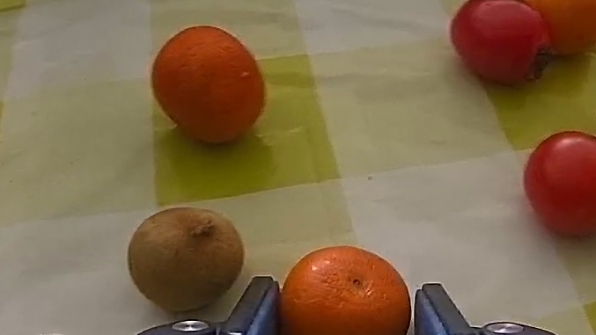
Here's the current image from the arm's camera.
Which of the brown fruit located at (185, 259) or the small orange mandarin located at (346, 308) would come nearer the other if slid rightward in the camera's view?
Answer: The brown fruit.
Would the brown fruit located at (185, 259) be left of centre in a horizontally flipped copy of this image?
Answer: No.
